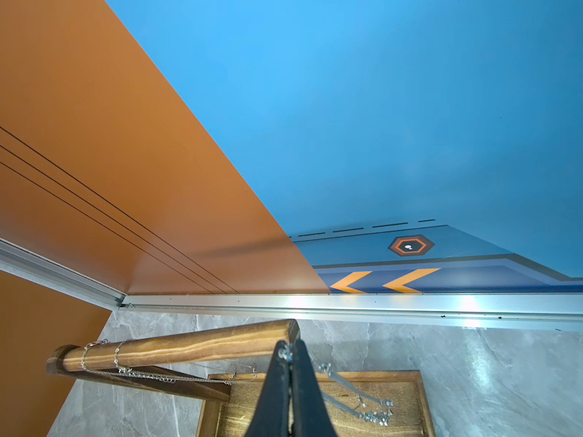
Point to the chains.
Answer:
[116, 355]

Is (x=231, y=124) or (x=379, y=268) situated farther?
(x=379, y=268)

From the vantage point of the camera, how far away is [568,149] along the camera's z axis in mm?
166

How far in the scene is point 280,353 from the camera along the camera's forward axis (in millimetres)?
85

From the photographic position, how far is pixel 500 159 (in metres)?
0.179

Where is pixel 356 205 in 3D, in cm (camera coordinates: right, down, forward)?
(6.4, -1.3, 24.2)

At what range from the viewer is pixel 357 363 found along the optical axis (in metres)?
0.341

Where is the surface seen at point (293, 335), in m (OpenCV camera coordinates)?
(0.001, 0.064, 0.146)

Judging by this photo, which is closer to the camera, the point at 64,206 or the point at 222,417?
the point at 64,206

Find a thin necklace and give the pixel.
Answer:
(377, 416)

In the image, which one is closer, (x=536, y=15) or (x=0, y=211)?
(x=536, y=15)

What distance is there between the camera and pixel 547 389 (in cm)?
25.4

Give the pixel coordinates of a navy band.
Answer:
[479,277]

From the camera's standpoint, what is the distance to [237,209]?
0.283 metres

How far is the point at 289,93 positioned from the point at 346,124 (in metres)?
0.045

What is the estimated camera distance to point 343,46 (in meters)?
0.138

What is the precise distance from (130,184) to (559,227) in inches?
17.04

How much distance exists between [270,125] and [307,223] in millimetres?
122

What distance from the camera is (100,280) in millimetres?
626

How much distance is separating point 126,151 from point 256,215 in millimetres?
141
